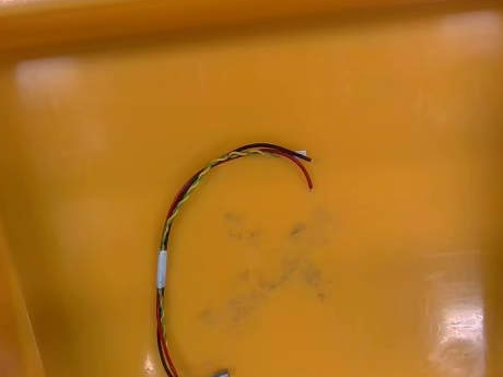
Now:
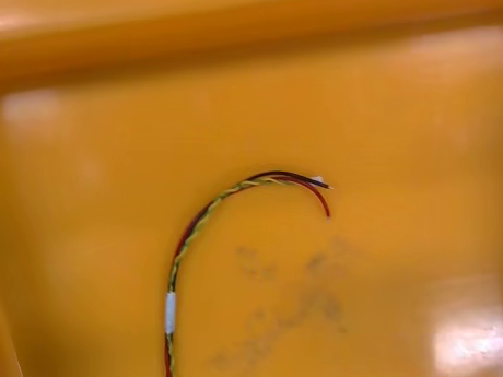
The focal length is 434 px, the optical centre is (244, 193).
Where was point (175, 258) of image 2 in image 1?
[167, 219]
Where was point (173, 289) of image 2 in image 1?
[165, 247]
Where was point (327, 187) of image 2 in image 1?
[310, 160]
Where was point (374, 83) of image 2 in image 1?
[359, 63]
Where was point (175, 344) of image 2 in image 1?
[166, 298]
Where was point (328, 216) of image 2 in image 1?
[310, 188]
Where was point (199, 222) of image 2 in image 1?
[190, 187]
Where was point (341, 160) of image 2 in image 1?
[325, 135]
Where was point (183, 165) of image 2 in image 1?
[176, 134]
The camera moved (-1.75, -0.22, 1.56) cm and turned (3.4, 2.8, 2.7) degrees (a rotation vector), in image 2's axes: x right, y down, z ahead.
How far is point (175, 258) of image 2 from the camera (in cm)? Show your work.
In image 1: (167, 219)
Lens distortion: small
With the camera's turn undone = (167, 219) rotated by (-3.4, -2.8, -2.7) degrees = (146, 250)
Shift in x = 146 - 175 = -29 px
Pixels from centre = 146 - 244 = -98 px
Depth = (focal length * move right - pixels from centre * move ahead) / shift = (434 * (-1.75) - (-98) * 1.56) / (-29) = (-759.5 - (-152.88)) / (-29) = -606.62 / (-29) = 20.9 cm
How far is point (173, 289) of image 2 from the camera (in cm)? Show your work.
In image 1: (165, 247)
Lens distortion: small
With the camera's turn undone = (165, 247) rotated by (-3.4, -2.8, -2.7) degrees = (145, 278)
Shift in x = 145 - 173 = -28 px
Pixels from centre = 145 - 244 = -99 px
Depth = (focal length * move right - pixels from centre * move ahead) / shift = (434 * (-1.75) - (-99) * 1.56) / (-28) = (-759.5 - (-154.44)) / (-28) = -605.06 / (-28) = 21.6 cm
